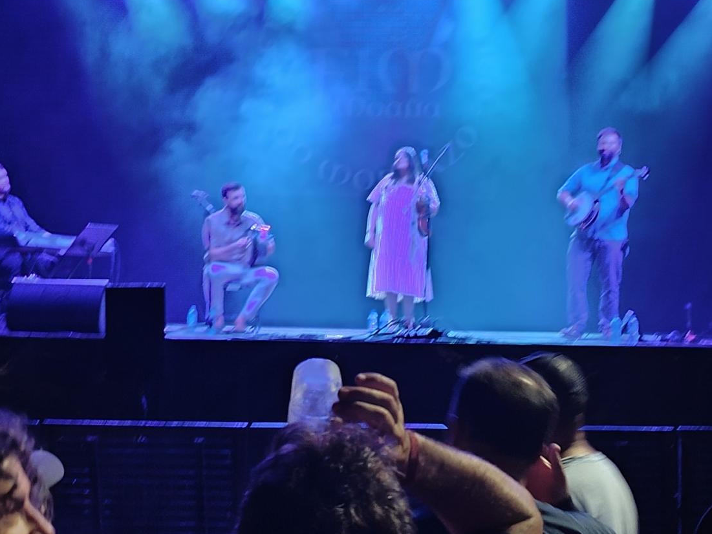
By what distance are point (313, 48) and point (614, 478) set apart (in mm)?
9547

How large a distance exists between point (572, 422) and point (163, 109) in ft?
31.9

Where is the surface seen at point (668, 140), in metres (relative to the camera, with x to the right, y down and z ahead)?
(3.80, -1.54, 11.66)

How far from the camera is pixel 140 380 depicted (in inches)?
244

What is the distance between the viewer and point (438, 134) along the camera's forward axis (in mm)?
11795

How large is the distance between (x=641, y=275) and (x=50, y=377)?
25.3ft

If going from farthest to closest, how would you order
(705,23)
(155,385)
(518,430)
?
1. (705,23)
2. (155,385)
3. (518,430)

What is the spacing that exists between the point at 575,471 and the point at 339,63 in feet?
31.0

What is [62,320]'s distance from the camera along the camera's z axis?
6.56 meters

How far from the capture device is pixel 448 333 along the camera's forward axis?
10153mm

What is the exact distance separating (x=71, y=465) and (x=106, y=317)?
125 centimetres

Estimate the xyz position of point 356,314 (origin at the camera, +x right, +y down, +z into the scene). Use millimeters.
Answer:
(-2, 591, 12015)

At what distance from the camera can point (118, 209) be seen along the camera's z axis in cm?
1193

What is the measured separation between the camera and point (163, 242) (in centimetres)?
1190

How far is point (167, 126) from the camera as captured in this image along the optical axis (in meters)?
11.9

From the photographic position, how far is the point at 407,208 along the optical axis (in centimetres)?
993

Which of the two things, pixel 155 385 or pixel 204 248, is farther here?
pixel 204 248

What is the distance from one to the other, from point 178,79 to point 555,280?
17.4 feet

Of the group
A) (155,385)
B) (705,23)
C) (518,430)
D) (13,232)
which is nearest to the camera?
(518,430)

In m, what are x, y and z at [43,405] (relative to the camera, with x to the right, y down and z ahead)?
(-2.04, 0.90, 6.25)

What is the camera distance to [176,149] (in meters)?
11.9

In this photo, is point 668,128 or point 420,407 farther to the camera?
point 668,128

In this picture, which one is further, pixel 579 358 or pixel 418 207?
pixel 418 207
